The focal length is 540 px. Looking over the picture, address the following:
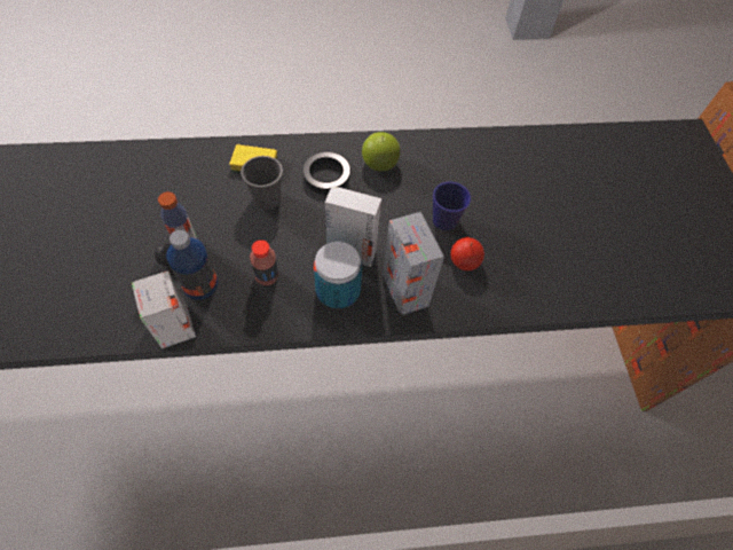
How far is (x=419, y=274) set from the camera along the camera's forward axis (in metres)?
0.902

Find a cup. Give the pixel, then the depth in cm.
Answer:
[450, 201], 112.5 cm

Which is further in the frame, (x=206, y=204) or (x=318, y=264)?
(x=206, y=204)

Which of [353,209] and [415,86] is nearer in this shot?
[353,209]

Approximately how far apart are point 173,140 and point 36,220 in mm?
329

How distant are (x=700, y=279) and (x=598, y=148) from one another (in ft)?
1.229

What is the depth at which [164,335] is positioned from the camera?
3.060ft

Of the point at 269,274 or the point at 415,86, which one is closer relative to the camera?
the point at 269,274

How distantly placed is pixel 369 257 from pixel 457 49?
1816mm

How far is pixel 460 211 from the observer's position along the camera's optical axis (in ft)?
3.468

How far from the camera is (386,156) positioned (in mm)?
1141

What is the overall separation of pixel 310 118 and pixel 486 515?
1.608m

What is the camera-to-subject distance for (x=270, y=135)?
1.239 meters

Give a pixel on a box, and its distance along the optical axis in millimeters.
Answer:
(411, 262), 871 millimeters

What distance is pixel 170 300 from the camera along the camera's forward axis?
87.8cm

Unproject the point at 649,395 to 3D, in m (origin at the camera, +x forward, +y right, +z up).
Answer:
(1.615, 0.850, -0.362)

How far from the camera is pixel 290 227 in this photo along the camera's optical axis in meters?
1.113

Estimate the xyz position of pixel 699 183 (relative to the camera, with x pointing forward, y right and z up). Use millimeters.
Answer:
(1223, 756, 207)

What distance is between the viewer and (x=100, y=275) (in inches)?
40.82
